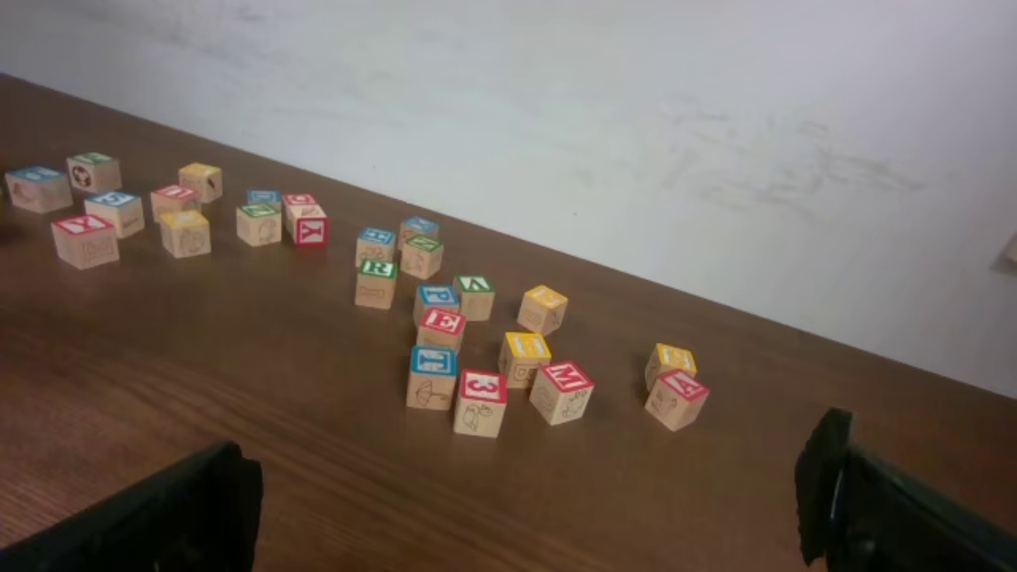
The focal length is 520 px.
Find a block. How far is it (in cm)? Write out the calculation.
Position in the image: (482, 402)
Endpoints: (477, 434), (485, 373)
Size in pixels = √((485 - 477)² + (434 - 373)²) = 62 px
True size ≈ 4.0 cm
Distance = focal length × true size / size in pixels = 520 × 4.0 / 62 = 33.5 cm
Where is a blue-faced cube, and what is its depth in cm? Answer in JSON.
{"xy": [115, 205], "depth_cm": 44.4}
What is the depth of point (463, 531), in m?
0.276
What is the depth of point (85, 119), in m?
0.689
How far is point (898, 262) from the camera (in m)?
0.529
